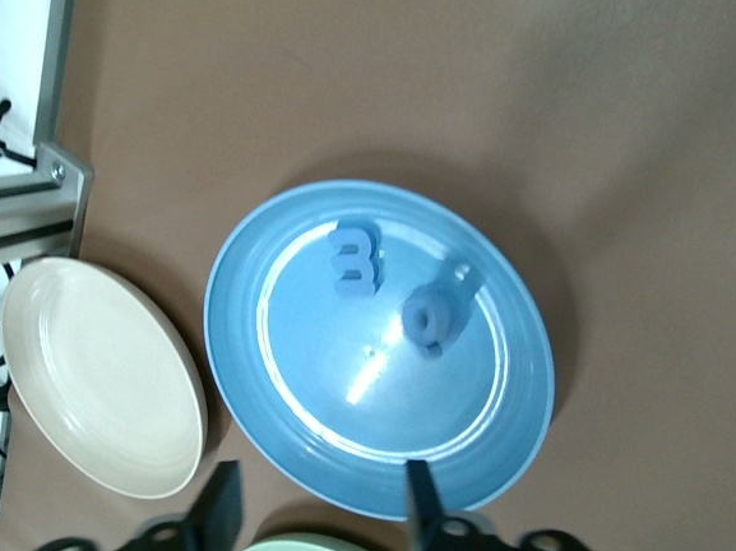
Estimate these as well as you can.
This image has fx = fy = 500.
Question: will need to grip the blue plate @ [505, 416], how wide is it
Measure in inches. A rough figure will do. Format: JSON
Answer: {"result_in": 8}

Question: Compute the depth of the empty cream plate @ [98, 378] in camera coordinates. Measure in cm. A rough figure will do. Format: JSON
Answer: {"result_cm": 39}

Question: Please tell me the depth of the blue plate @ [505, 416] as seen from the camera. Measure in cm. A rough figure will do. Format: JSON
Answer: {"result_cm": 25}

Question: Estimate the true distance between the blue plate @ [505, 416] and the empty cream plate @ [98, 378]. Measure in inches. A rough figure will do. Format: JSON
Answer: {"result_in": 12}

